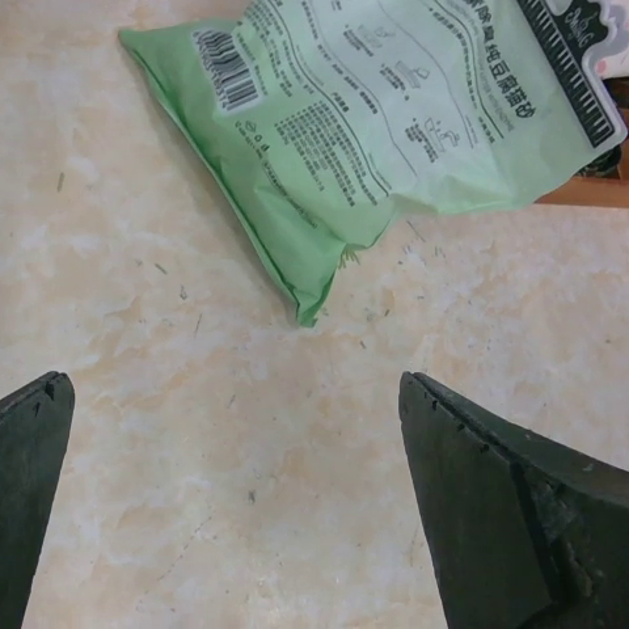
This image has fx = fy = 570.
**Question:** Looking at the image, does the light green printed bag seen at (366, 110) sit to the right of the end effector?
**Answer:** yes

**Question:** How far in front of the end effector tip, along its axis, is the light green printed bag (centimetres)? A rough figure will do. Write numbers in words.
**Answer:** twenty-six centimetres

